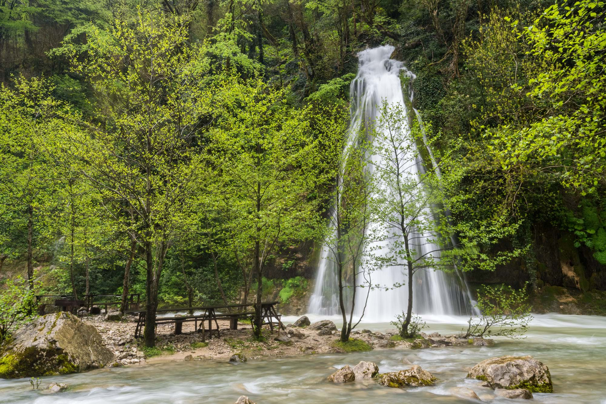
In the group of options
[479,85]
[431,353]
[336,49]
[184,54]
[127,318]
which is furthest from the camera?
[336,49]

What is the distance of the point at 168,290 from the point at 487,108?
19199 millimetres

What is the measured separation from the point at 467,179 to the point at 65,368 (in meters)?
17.9

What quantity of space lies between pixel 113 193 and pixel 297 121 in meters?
6.18

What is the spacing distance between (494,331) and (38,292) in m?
25.4

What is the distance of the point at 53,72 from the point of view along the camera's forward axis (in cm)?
3112

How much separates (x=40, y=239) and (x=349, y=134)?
70.1ft

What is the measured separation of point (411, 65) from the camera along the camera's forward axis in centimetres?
2631

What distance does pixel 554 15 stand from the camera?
5410 millimetres

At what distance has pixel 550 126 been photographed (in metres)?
5.69

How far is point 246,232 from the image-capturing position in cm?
1192

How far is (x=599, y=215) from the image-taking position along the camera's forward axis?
17688 mm

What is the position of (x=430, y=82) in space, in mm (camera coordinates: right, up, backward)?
(8444, 7931, -23828)

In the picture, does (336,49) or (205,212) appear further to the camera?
(336,49)

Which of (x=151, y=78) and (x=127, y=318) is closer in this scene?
(x=151, y=78)

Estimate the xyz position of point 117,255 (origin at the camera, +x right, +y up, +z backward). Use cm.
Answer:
(-819, -235, -1581)

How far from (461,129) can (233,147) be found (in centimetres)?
1310

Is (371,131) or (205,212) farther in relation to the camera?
(205,212)

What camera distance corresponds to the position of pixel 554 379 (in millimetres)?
7344

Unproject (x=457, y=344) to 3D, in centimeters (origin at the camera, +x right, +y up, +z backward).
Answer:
(474, -435, -1099)

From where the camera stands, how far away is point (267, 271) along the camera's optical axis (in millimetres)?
22234

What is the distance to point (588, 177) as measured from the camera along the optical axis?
20.3 feet

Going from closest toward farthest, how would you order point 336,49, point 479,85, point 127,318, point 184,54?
point 184,54
point 127,318
point 479,85
point 336,49
